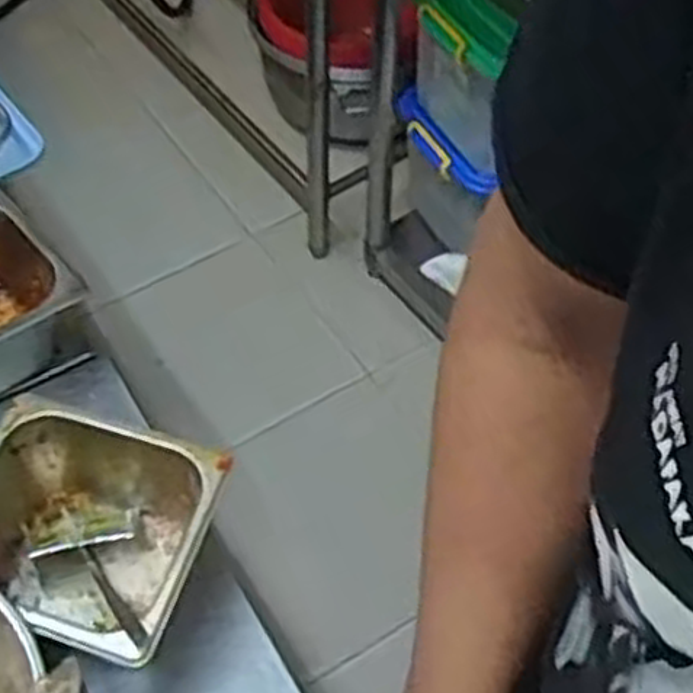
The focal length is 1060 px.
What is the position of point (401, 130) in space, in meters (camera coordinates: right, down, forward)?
(0.090, -0.358, 1.753)

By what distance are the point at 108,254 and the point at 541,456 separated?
1637 mm

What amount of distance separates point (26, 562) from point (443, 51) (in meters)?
1.034

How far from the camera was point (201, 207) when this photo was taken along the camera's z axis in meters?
2.147

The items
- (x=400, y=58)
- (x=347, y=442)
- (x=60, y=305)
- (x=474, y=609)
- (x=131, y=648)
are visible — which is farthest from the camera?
(x=347, y=442)

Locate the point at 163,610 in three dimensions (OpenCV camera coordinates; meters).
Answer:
(-0.116, 0.166, 0.674)

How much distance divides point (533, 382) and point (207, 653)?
0.397m

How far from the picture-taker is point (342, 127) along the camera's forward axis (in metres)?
2.276

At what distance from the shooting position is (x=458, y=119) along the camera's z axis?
63.13 inches

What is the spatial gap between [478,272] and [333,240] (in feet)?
4.966

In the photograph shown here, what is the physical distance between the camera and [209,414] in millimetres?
1868

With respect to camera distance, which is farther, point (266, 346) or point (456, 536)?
point (266, 346)

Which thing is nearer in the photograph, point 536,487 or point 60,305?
point 536,487

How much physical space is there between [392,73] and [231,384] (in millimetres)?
620

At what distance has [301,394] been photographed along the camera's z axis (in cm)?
187.4

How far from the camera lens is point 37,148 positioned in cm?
105.5

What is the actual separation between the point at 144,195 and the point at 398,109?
0.637 m

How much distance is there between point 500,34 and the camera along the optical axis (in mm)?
1378

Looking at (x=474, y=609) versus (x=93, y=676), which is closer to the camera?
(x=474, y=609)

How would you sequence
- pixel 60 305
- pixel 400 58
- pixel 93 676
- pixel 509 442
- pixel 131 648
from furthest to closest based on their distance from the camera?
1. pixel 400 58
2. pixel 60 305
3. pixel 93 676
4. pixel 131 648
5. pixel 509 442

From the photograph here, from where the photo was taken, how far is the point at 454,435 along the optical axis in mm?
499

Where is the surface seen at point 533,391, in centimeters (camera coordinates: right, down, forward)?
(8.0, 1.9, 47.0)

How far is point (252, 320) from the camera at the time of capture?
1.949 metres
